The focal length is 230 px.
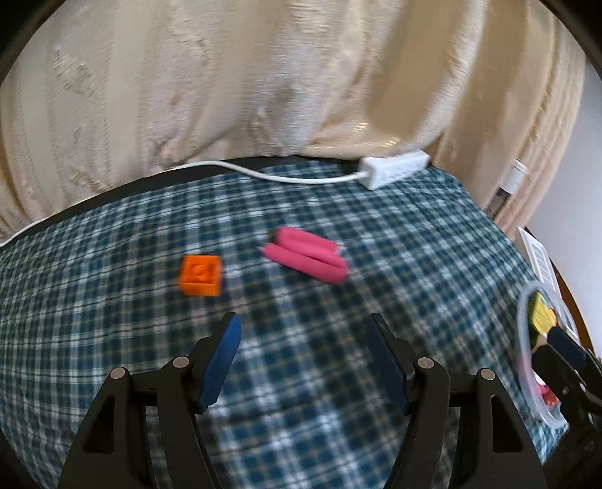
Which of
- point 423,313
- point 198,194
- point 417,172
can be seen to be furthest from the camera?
point 417,172

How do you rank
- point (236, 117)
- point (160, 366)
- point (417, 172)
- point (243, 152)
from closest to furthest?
point (160, 366), point (236, 117), point (243, 152), point (417, 172)

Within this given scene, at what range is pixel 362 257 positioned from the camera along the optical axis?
0.801 feet

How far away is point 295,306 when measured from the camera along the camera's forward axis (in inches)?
7.88

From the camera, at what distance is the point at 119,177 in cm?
27.5

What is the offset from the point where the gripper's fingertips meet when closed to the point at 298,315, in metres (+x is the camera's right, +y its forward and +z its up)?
(-0.002, 0.064, -0.017)

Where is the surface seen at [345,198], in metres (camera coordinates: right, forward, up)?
(0.061, 0.311, 0.079)

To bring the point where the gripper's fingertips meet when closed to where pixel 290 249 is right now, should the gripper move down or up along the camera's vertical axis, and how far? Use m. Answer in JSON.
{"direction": "up", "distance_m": 0.040}

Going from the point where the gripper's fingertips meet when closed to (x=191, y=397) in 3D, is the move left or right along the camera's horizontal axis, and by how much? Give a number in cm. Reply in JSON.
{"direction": "left", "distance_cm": 3.6}

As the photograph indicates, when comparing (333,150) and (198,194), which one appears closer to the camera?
(198,194)

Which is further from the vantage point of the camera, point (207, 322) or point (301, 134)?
point (301, 134)

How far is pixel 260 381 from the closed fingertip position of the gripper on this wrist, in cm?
7.2

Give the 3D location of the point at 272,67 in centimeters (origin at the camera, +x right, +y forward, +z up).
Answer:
(-3.2, 19.1, 20.6)

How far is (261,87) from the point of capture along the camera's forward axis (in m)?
0.21

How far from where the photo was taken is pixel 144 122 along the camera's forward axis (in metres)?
0.23

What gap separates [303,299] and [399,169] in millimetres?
279

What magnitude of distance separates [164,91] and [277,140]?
0.18 metres

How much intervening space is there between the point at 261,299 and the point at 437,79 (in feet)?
1.20

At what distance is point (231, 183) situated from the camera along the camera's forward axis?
0.31 m

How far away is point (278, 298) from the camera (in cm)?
20.3

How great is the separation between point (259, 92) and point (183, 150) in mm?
148

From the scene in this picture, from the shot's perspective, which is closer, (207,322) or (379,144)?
(207,322)

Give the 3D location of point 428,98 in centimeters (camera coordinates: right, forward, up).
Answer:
(18.1, 23.9, 22.4)

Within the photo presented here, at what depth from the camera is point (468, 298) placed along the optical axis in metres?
0.22

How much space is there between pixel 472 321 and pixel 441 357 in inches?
2.67

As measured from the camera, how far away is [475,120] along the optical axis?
36.0 centimetres

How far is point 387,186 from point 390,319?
9.33 inches
